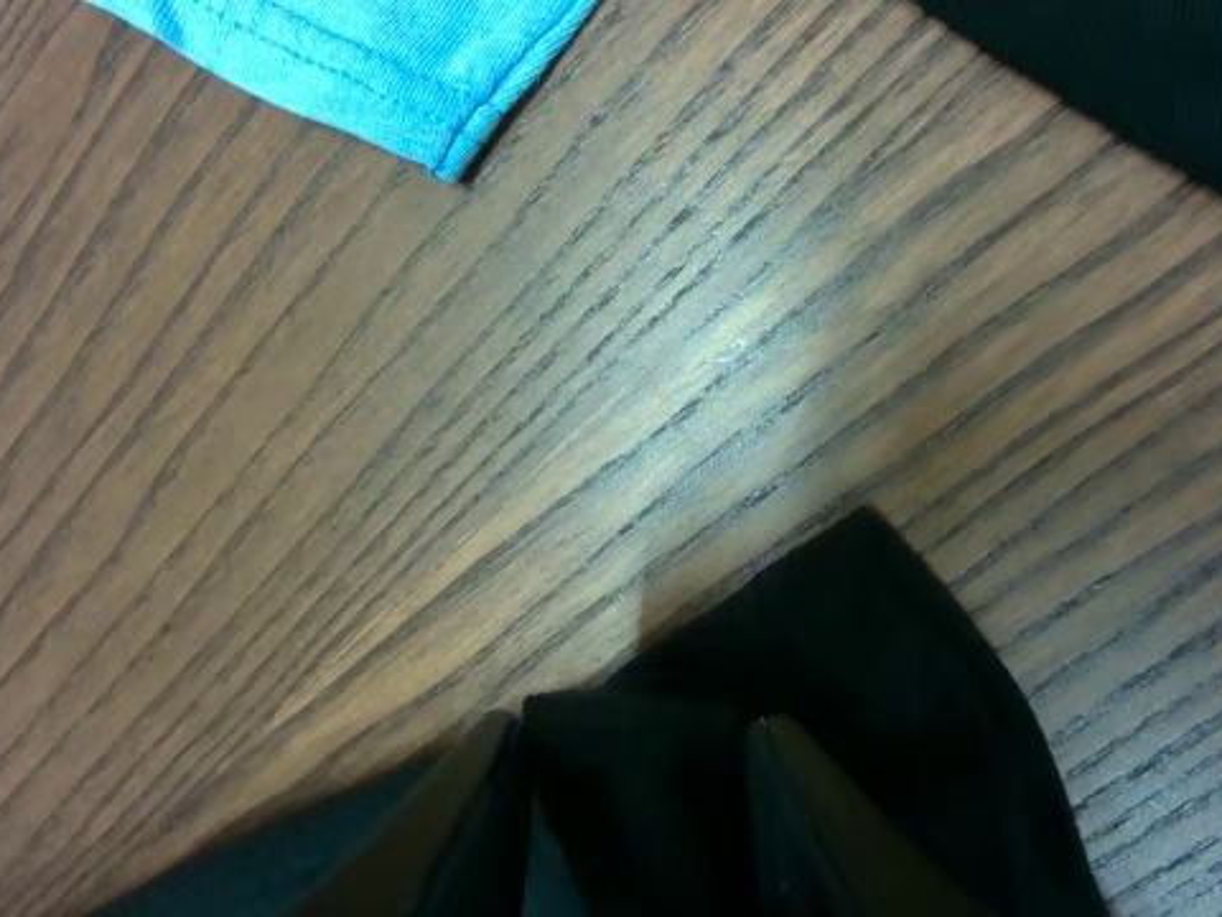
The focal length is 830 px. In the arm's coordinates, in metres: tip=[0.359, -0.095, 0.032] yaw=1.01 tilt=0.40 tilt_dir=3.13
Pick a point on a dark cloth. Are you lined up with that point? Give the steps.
Dark cloth: at (798, 767)
Spot straight below the gripper: (687, 648)
Error right in the image ≈ 0.019 m
Error up in the image ≈ 0.007 m (as if seen from straight overhead; perspective puts the point's pixel below the landing spot)
Image right, in the arm's axes = (cos(yaw), sin(yaw)) = (cos(1.01), sin(1.01)) = (0.532, 0.847)
Image up, in the arm's axes = (-sin(yaw), cos(yaw)) = (-0.847, 0.532)
Move = error right * image right + error up * image up = 0.019 * (0.532, 0.847) + 0.007 * (-0.847, 0.532) = (0.004, 0.020) m
Goal = tip + move = (0.359, -0.095) + (0.004, 0.020) = (0.363, -0.075) m
Distance to move = sqrt(0.004^2 + 0.020^2) = 0.02040 m
Lined up (within 0.02 m)? 0.02040 >= 0.02, so no
